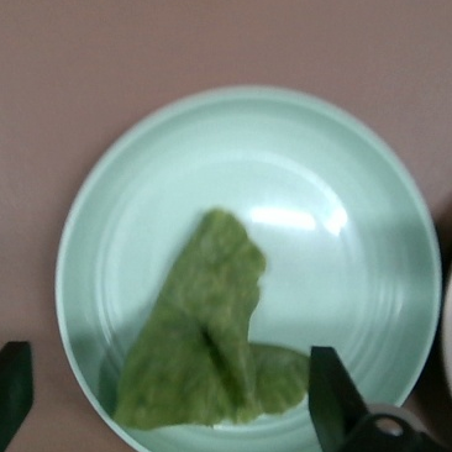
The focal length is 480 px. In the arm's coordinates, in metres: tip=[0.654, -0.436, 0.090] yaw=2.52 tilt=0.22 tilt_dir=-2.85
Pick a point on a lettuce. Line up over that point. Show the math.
Lettuce: at (204, 350)
Where the gripper would land: (161, 327)
Error right in the picture ≈ 0.021 m
Error up in the picture ≈ -0.012 m
Picture right, in the arm's axes = (cos(yaw), sin(yaw)) = (cos(2.52), sin(2.52)) = (-0.813, 0.582)
Picture up, in the arm's axes = (-sin(yaw), cos(yaw)) = (-0.582, -0.813)
Move = error right × picture right + error up × picture up = 0.021 × (-0.813, 0.582) + (-0.012) × (-0.582, -0.813) = (-0.010, 0.022) m
New position = tip + move = (0.654, -0.436) + (-0.010, 0.022) = (0.644, -0.414) m
Distance to move = √((-0.010)² + 0.022²) = 0.024 m
Already lined up (within 0.02 m)? 0.024 ≥ 0.02, so no
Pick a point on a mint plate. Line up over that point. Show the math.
Mint plate: at (366, 177)
Where the gripper would land: (161, 327)
Error right in the picture ≈ 0.112 m
Error up in the picture ≈ 0.074 m
Picture right, in the arm's axes = (cos(yaw), sin(yaw)) = (cos(2.52), sin(2.52)) = (-0.813, 0.582)
Picture up, in the arm's axes = (-sin(yaw), cos(yaw)) = (-0.582, -0.813)
Move = error right × picture right + error up × picture up = 0.112 × (-0.813, 0.582) + 0.074 × (-0.582, -0.813) = (-0.134, 0.005) m
New position = tip + move = (0.654, -0.436) + (-0.134, 0.005) = (0.520, -0.431) m
Distance to move = √((-0.134)² + 0.005²) = 0.134 m
Already lined up (within 0.02 m)? 0.134 ≥ 0.02, so no
